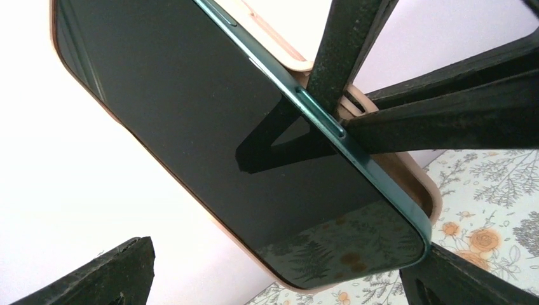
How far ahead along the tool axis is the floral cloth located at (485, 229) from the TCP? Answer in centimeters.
19.6 cm
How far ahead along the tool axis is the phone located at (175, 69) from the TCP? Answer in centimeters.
1.5 cm
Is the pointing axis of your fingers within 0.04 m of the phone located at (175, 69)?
no
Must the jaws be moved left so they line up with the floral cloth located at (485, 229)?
no
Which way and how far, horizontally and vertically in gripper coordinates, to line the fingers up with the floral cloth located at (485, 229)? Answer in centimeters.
right: 26.1 cm; down: 15.6 cm
